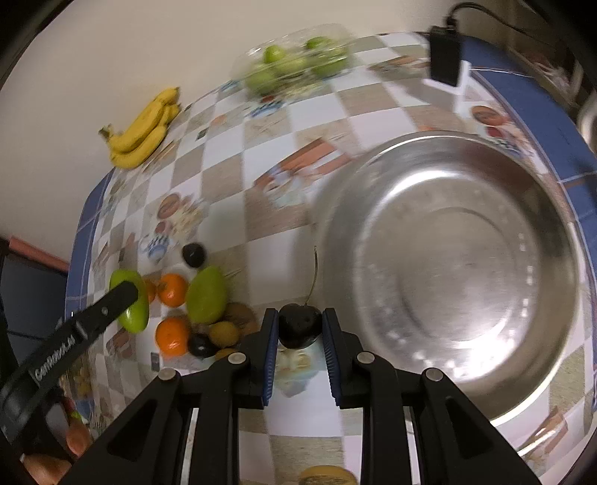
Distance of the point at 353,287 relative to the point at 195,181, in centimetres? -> ~24.0 cm
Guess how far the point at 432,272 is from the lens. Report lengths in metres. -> ~0.152 m
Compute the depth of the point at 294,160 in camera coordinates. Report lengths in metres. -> ~0.223 m
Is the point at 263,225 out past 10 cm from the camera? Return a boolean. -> true
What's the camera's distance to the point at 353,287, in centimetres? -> ~16.4 cm
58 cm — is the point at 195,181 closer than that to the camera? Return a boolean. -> true
